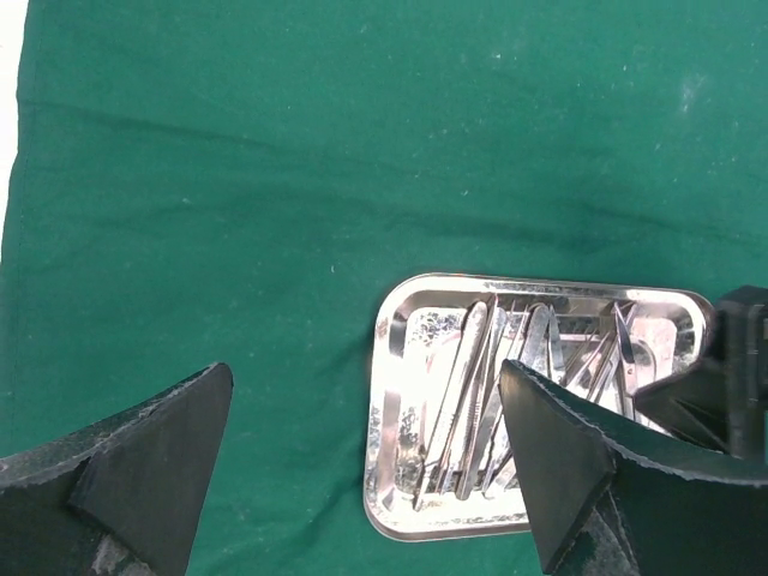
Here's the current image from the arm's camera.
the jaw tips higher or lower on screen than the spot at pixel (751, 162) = Lower.
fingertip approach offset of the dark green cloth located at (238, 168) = 5.3 in.
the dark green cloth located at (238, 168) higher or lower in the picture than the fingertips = Higher.
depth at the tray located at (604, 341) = 12.4 in.
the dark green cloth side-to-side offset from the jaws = Left: 2.9 in.
